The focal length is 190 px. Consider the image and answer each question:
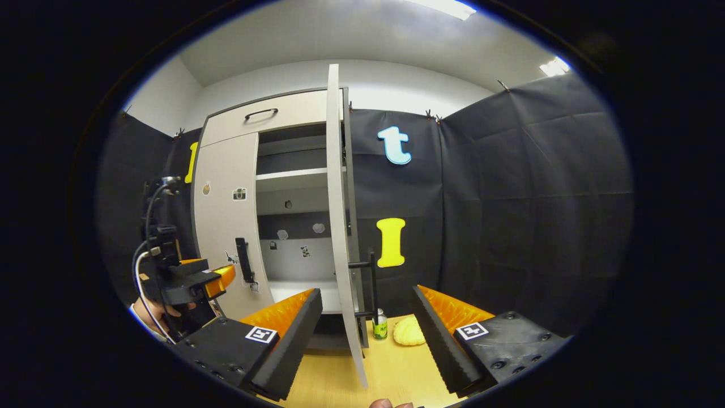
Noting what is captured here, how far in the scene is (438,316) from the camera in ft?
0.29

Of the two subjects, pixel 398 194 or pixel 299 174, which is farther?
pixel 398 194

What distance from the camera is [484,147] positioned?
74.2cm

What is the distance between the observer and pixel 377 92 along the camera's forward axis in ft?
3.35

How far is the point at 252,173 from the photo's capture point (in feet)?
1.34

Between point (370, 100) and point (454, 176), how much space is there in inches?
30.66

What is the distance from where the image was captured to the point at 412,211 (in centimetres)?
98.4

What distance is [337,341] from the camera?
507 mm

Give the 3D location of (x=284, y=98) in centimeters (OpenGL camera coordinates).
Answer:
(-24.9, 39.3, -43.1)

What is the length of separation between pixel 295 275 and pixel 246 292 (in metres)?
0.31

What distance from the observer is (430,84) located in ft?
3.63

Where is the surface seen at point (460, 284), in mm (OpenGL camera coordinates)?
(570, -511, -878)

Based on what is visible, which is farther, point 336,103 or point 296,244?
point 296,244

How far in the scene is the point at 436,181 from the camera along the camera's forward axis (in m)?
1.01

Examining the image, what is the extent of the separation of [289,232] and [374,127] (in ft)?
2.60

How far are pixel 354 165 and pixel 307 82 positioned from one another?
33.32 inches

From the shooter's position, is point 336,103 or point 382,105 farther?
point 382,105
